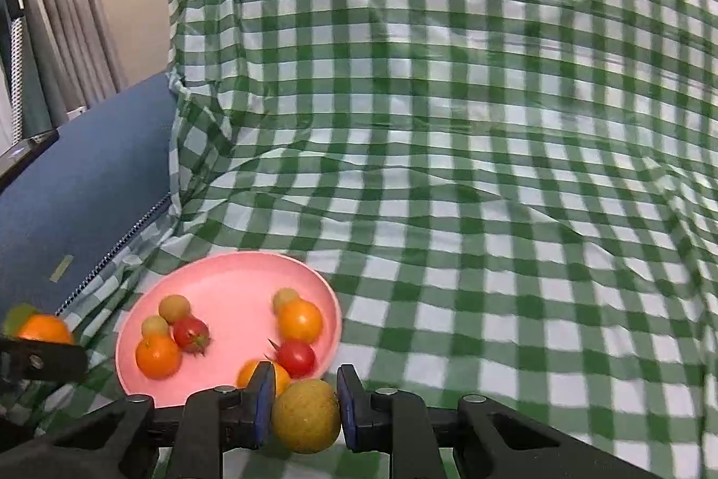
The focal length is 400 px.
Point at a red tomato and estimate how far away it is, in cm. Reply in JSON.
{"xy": [190, 332], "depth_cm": 32.6}
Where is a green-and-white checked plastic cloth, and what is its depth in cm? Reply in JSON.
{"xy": [488, 124], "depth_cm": 53.1}
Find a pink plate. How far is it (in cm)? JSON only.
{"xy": [232, 289], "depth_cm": 38.7}
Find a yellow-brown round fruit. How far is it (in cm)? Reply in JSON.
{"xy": [306, 419], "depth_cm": 11.0}
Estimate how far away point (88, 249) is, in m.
0.390
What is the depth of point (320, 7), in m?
0.519
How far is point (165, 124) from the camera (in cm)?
48.2
